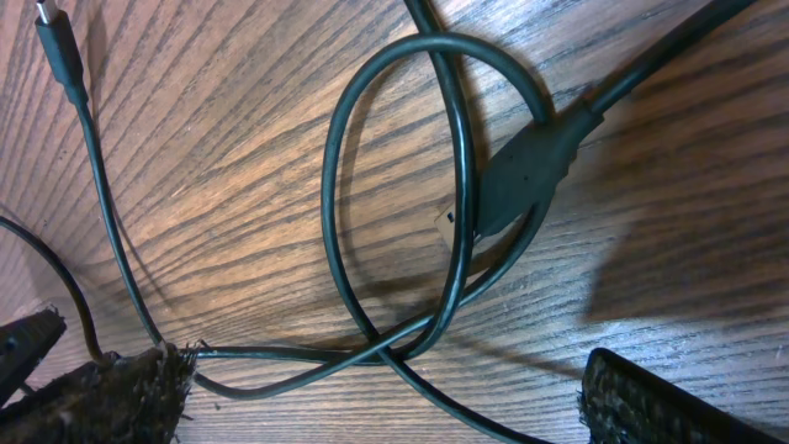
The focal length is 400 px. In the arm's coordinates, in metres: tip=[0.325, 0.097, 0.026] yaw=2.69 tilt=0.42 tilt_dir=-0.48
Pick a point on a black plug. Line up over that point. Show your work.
Black plug: at (53, 25)
Where the gripper would land: (438, 288)
Gap right in the image ≈ -0.141 m
Gap up in the image ≈ 0.076 m
Image right, in the arm's axes = (cos(yaw), sin(yaw)) = (cos(2.69), sin(2.69)) = (-0.900, 0.436)
Image up, in the arm's axes = (-sin(yaw), cos(yaw)) = (-0.436, -0.900)
Move = gap right × image right + gap up × image up = -0.141 × (-0.900, 0.436) + 0.076 × (-0.436, -0.900) = (0.094, -0.130) m
New position = tip + move = (0.325, 0.097) + (0.094, -0.130) = (0.419, -0.033) m
Length of the move = √(0.094² + (-0.130)²) = 0.160 m
Lined up before moving (within 0.02 m)? 0.160 ≥ 0.02, so no
